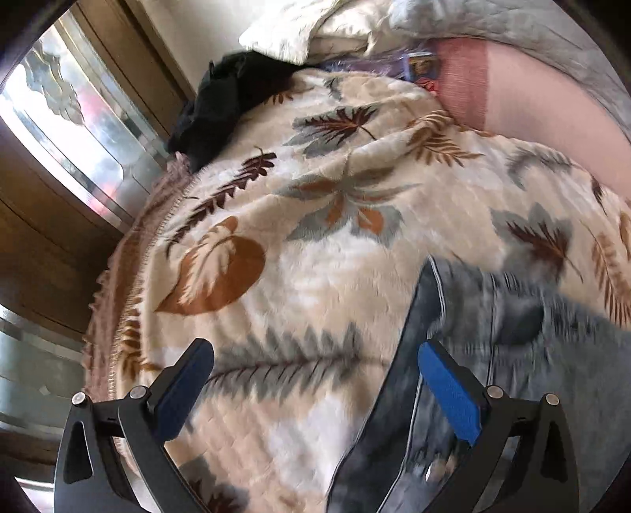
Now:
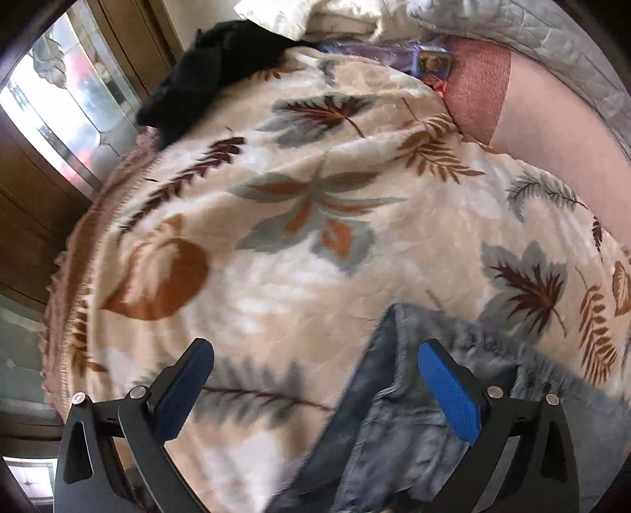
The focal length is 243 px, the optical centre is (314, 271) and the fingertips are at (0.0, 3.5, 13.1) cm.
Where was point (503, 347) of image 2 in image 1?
[526, 290]
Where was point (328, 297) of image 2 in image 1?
[371, 265]
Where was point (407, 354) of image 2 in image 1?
[446, 297]
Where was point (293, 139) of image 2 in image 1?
[316, 149]
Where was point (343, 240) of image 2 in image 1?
[376, 222]
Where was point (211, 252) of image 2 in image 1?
[264, 245]
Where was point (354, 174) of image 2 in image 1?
[374, 170]
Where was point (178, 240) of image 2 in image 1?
[233, 237]
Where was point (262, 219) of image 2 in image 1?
[306, 214]
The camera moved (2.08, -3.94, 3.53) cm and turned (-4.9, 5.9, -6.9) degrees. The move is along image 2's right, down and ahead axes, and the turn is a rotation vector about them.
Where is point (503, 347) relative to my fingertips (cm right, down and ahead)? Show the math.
In image 1: (526, 290)
Lens distortion: too large to triangulate
Depth ≈ 15.6 cm
Right of the camera ≈ 16.4 cm
Down from the camera ≈ 6.6 cm
From the fingertips = (right, down, depth) - fingertips = (16.4, 6.6, 15.6) - (0.0, 3.5, 13.1) = (16.4, 3.1, 2.5) cm
Is that point where the fingertips would close? no
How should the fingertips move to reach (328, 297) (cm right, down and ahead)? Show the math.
In image 1: (371, 265)
Lens distortion: small
With the camera's turn undone = (371, 265) rotated by (4.9, -5.9, 6.9) degrees = (347, 250)
Parallax in y = 250 - 297 = -47 px
Pixels from centre = 250 - 271 = -21 px
Depth = (focal length × move down - pixels from centre × move ahead) / parallax = (243 × (-3.94) - (-21) × 3.53) / (-47) = (-957.42 - (-74.13)) / (-47) = -883.29 / (-47) = 18.8 cm
Right of the camera = (x - centre x) × depth / focal length = (328 - 314) × 18.8 / 243 = 1.1 cm
Down from the camera = (y - centre y) × depth / focal length = (297 - 271) × 18.8 / 243 = 2.0 cm
From the fingertips = (right, down, depth) - fingertips = (1.1, 2.0, 18.8) - (0.0, 3.5, 13.1) = (1.1, -1.5, 5.7) cm
Is that point where the fingertips would close? no
